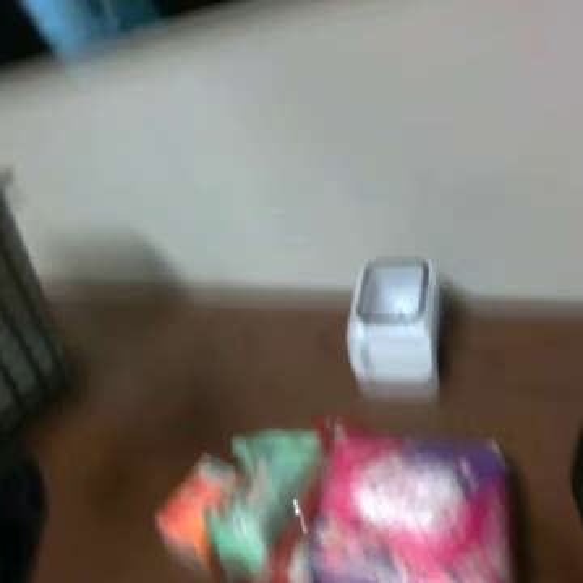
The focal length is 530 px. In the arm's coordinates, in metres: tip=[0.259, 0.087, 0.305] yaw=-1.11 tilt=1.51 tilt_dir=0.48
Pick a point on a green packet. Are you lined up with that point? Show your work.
Green packet: pixel (277, 454)
Spot straight below the gripper: below the image
Gap right in the image ≈ -0.084 m
Gap up in the image ≈ 0.272 m
Image right, in the arm's axes = (cos(yaw), sin(yaw)) = (cos(-1.11), sin(-1.11)) = (0.445, -0.896)
Image up, in the arm's axes = (-sin(yaw), cos(yaw)) = (0.896, 0.445)
Move = gap right × image right + gap up × image up = -0.084 × (0.445, -0.896) + 0.272 × (0.896, 0.445) = (0.206, 0.196) m
Target = tip + move = (0.259, 0.087) + (0.206, 0.196) = (0.465, 0.283) m
Distance to move = √(0.206² + 0.196²) = 0.284 m
Lined up (within 0.02 m)? 0.284 ≥ 0.02, so no
